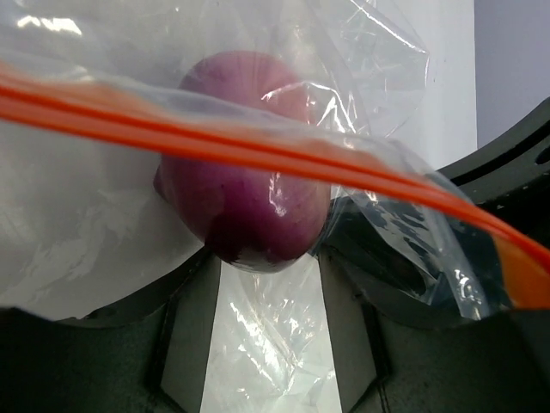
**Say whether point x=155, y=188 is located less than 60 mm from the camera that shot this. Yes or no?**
No

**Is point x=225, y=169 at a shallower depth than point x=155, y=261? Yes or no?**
Yes

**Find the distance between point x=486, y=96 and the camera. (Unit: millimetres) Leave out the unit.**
543

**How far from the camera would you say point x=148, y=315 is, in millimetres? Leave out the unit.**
70

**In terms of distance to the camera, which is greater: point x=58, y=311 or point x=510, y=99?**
point x=510, y=99

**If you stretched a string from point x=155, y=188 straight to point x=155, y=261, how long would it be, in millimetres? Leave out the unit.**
30

